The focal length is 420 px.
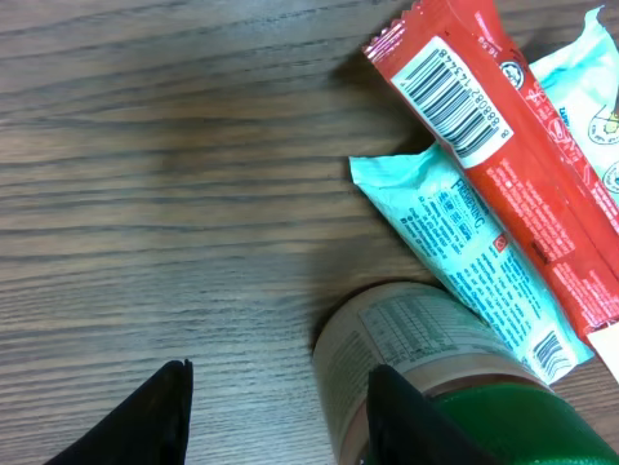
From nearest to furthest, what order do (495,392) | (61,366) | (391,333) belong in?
(495,392)
(391,333)
(61,366)

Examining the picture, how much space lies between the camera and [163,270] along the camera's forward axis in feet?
0.48

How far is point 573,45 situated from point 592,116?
0.070 feet

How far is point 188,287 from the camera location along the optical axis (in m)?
0.15

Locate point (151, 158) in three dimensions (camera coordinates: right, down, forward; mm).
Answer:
(-52, -24, 133)

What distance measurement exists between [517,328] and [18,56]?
0.18m

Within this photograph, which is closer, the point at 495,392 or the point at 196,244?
the point at 495,392

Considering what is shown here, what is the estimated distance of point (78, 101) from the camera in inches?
4.86

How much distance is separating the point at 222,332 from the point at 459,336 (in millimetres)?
84

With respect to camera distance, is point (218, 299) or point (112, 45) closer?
point (112, 45)

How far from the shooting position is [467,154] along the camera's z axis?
4.48 inches

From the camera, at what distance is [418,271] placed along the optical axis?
0.544 feet

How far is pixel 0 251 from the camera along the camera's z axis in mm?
133

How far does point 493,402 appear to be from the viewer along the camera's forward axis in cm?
9.9

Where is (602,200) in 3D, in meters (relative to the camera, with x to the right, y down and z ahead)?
(0.084, -0.009, 0.124)

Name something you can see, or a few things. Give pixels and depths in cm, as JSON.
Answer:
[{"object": "red wrapper", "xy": [520, 168], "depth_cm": 11.6}, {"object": "teal packet", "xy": [461, 246], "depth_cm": 13.7}, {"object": "green lid", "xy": [520, 433], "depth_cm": 9.2}, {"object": "jar", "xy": [428, 355], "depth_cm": 11.7}]

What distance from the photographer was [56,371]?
0.15m

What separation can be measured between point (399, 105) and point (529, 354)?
0.10 metres
